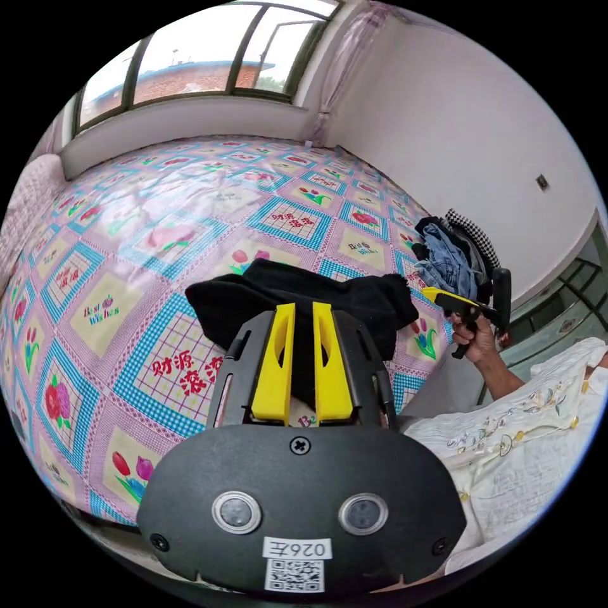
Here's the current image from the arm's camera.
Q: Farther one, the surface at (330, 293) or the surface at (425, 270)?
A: surface at (425, 270)
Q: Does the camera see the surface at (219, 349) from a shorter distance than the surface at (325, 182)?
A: yep
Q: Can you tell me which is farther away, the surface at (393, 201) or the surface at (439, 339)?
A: surface at (393, 201)
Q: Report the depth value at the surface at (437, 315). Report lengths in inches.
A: 25.6
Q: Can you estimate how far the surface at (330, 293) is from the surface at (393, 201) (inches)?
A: 48.4
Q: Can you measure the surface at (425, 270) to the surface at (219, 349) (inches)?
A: 33.9
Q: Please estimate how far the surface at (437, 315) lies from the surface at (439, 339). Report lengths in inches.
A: 4.4
